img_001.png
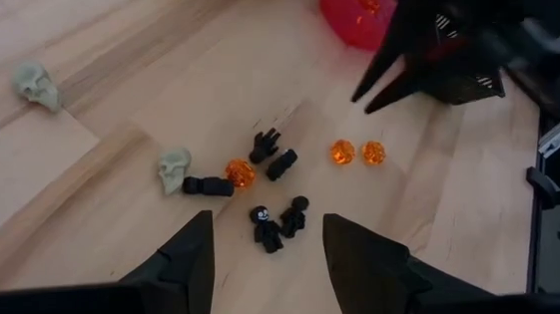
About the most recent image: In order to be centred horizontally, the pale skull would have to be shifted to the right.
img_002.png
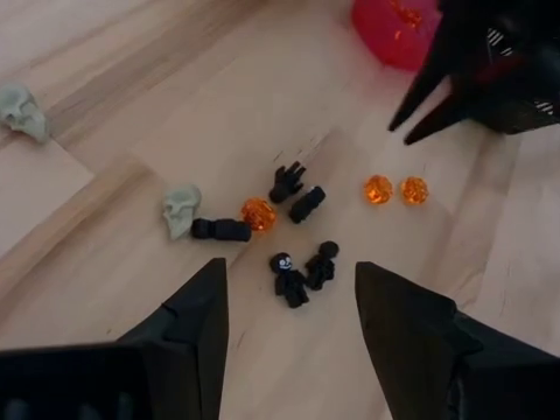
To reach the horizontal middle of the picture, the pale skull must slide right.
